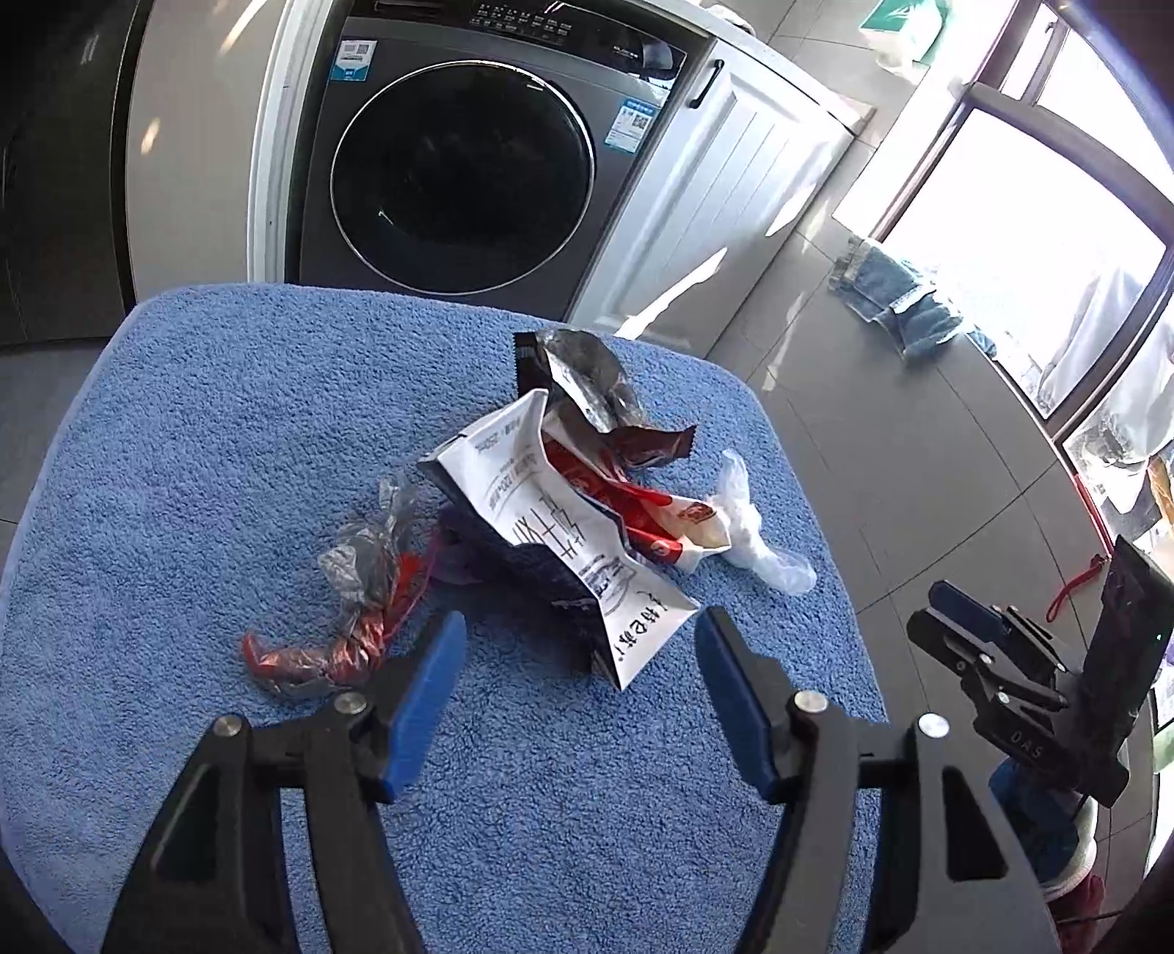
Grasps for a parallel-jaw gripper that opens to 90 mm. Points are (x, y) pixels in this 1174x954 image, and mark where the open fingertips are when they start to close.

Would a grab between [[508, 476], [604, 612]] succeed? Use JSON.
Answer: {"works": false, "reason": "finger_hits_object"}

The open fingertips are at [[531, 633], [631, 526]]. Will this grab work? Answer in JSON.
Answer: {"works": true}

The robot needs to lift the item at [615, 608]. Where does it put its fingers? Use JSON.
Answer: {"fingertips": [[518, 612], [581, 484]]}

